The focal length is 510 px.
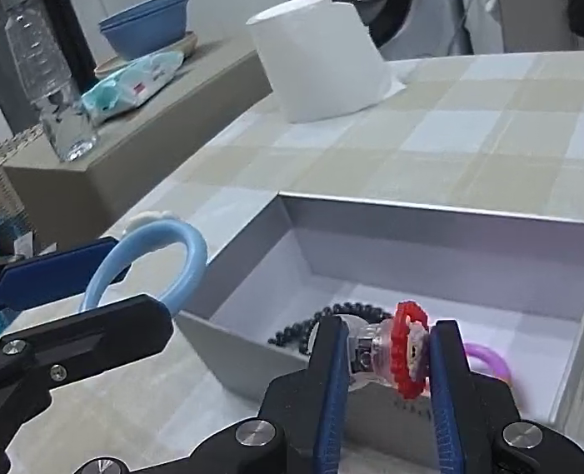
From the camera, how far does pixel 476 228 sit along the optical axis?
0.222 meters

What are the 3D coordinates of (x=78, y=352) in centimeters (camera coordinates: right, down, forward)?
(-6.0, 3.2, 13.1)

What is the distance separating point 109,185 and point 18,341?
458mm

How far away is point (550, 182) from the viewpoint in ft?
1.033

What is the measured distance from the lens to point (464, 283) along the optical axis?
250 mm

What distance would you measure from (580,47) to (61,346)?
1186mm

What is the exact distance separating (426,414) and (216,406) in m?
0.141

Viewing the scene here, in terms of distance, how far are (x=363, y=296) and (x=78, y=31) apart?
2431 mm

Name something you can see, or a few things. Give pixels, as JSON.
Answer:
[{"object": "small red-trimmed ring", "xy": [396, 346]}]

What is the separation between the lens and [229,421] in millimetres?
257

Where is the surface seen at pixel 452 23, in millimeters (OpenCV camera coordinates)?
(446, -614, 1330)

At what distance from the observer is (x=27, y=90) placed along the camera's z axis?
54.5 centimetres

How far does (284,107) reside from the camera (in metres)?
0.550

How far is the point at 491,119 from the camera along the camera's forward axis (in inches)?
16.20

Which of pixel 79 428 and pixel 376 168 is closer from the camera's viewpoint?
pixel 79 428

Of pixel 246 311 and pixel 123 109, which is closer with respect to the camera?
pixel 246 311

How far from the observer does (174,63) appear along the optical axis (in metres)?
0.727

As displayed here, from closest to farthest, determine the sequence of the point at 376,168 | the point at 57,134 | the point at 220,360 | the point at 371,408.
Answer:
the point at 371,408
the point at 220,360
the point at 376,168
the point at 57,134
